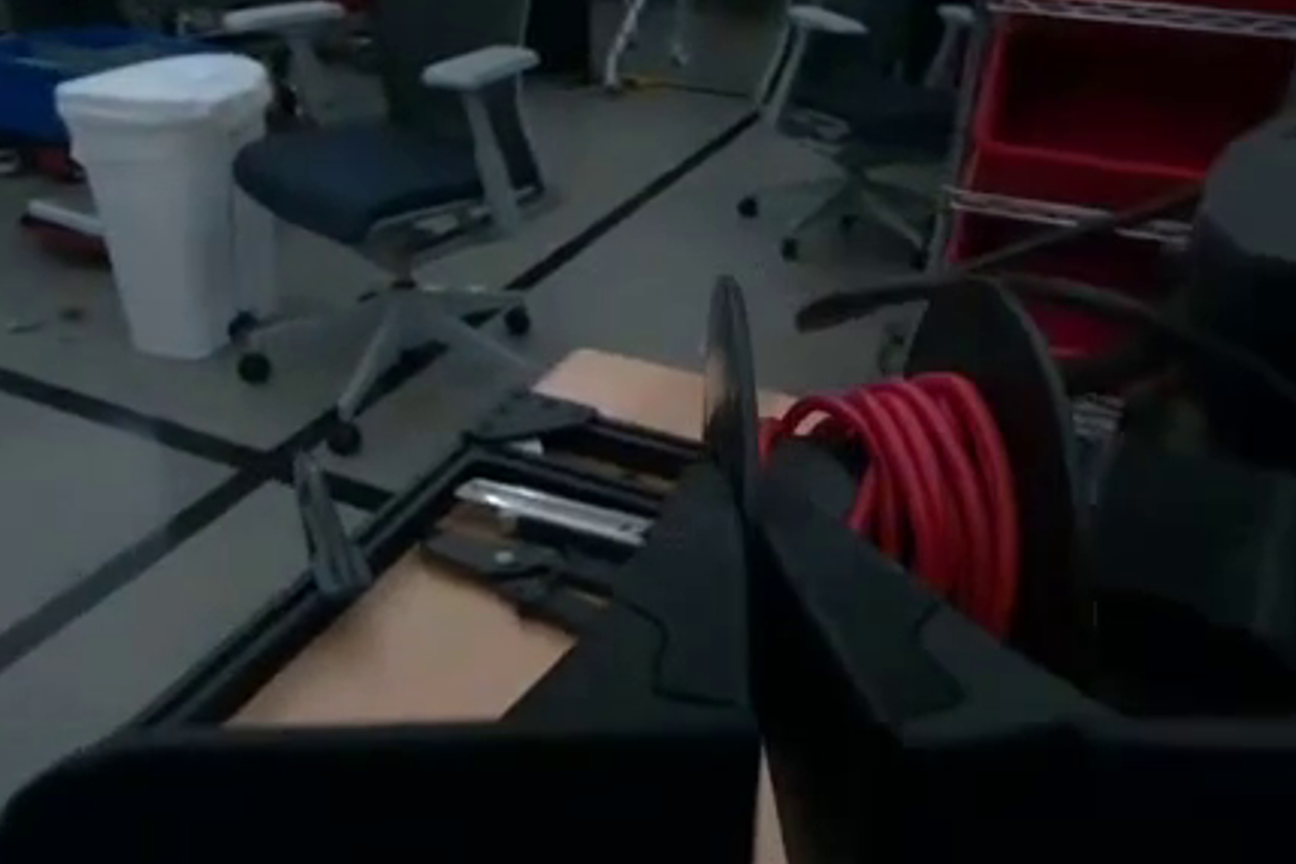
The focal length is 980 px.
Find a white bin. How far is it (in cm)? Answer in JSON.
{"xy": [161, 116], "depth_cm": 195.3}
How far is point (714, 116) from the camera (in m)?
4.422
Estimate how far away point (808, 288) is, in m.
2.777
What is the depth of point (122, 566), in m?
1.626
